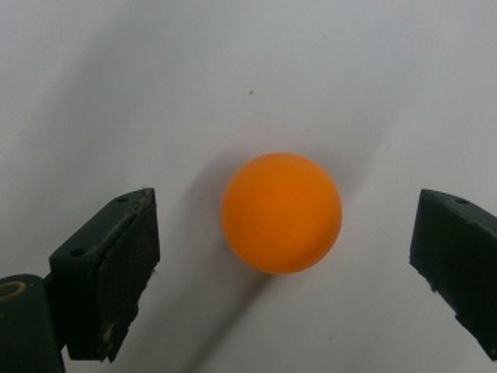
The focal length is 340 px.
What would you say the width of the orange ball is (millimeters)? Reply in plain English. Measured across, the orange ball comes to 40 millimeters.
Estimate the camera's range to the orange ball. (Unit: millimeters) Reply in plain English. The orange ball appears at a camera distance of 102 millimeters.
